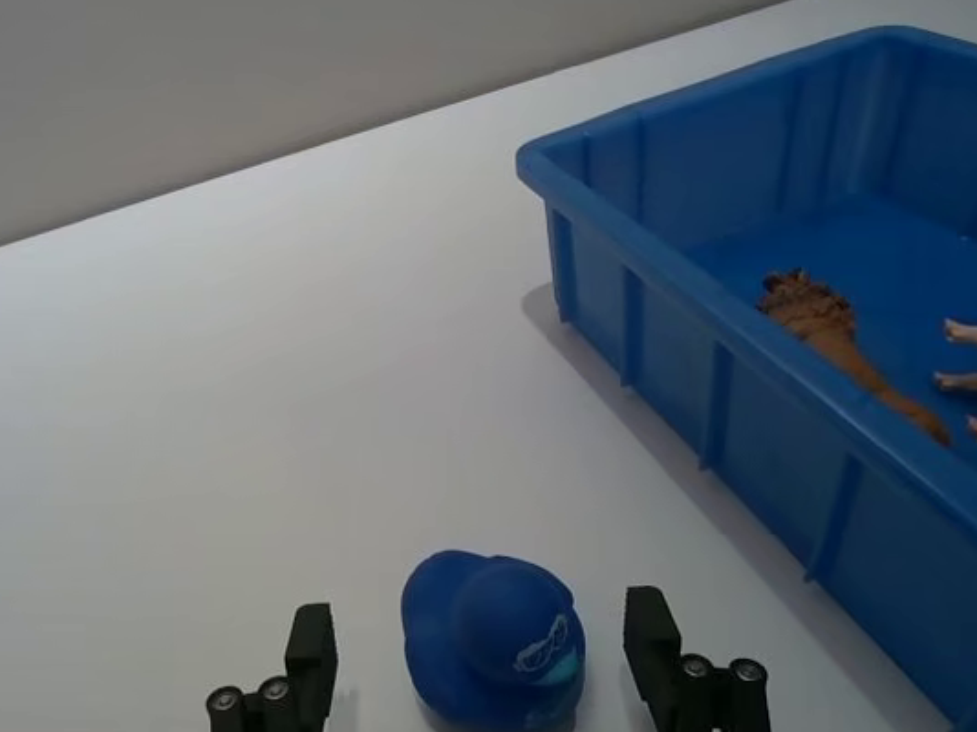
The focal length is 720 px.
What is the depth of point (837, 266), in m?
0.28
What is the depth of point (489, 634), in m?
0.17
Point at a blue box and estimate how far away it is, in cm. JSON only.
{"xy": [858, 158], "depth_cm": 31.0}
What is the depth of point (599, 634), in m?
0.20
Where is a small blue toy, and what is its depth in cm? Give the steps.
Location: (493, 624)
Edges: (405, 634), (585, 656)
Apparent size = sqrt((585 - 405)^2 + (656 - 634)^2) = 181 px
Actual size ≈ 4.6 cm
Distance from the camera = focal length * actual size / apparent size = 720 * 4.6 / 181 = 18.3 cm
